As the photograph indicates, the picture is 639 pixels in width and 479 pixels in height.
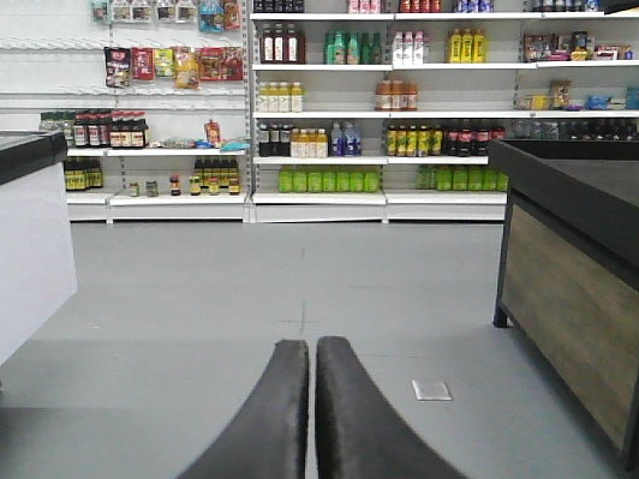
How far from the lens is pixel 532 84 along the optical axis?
4.035 meters

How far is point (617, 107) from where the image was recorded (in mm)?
3988

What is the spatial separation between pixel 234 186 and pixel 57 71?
1.432 m

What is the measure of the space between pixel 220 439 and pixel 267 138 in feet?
12.892

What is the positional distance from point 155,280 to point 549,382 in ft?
5.980

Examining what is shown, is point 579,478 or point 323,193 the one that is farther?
point 323,193

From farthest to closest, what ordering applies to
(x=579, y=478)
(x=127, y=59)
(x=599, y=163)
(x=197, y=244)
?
1. (x=127, y=59)
2. (x=197, y=244)
3. (x=599, y=163)
4. (x=579, y=478)

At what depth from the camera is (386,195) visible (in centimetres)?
401.5

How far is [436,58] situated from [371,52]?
0.455 m

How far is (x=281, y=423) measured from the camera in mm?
85

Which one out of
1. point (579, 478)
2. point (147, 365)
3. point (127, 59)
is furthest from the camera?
point (127, 59)

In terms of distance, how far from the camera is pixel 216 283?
2862 millimetres

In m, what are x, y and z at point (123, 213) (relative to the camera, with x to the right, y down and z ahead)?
(-1.289, -0.173, 3.888)

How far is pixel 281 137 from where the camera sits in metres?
3.933

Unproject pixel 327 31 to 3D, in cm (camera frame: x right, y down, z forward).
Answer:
(4.9, -137.8, 394.8)

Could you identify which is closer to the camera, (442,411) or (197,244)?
(442,411)

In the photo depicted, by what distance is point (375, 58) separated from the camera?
3.907 m

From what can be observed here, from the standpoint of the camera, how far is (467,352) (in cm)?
222.5

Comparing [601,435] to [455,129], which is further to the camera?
[455,129]

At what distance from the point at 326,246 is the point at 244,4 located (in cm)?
172.6

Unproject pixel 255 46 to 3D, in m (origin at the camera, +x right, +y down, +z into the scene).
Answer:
(-0.426, -1.276, 3.918)

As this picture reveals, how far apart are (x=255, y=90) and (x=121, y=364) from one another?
7.885 feet

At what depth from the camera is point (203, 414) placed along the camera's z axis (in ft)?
5.949
